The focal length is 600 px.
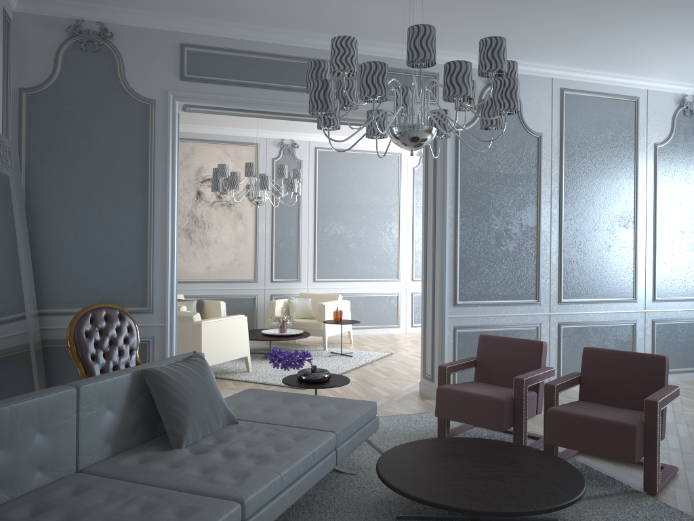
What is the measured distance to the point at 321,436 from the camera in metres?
2.61

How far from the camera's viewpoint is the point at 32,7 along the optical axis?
12.5 ft

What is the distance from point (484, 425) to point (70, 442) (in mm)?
2190

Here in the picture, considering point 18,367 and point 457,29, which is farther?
point 457,29

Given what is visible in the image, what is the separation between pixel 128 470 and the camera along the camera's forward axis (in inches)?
86.0

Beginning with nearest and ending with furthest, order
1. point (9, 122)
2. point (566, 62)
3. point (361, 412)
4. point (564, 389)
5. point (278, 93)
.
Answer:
1. point (361, 412)
2. point (564, 389)
3. point (9, 122)
4. point (278, 93)
5. point (566, 62)

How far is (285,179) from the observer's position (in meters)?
6.84

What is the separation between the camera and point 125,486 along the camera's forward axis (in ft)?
6.68

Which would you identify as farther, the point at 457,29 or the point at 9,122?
the point at 457,29

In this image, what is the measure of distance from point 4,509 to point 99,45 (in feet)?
10.0

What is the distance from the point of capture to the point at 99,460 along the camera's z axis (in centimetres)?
229

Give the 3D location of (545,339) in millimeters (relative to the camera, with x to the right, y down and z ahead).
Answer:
(1682, 756, 5082)

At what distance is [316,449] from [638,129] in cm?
443

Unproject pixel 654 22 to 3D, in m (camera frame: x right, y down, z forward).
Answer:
(2.08, -1.54, 4.07)

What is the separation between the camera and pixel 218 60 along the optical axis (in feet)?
13.8

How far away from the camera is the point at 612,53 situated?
4707 mm

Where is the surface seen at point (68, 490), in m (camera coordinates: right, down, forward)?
(-0.93, 0.80, 2.01)

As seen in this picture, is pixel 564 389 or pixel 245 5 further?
pixel 245 5

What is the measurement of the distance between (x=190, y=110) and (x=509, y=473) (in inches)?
127

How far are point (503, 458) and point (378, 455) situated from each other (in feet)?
2.97

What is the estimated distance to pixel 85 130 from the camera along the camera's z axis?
392 cm

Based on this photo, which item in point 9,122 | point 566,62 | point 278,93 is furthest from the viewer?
point 566,62

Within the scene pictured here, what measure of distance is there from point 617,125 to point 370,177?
3763 mm
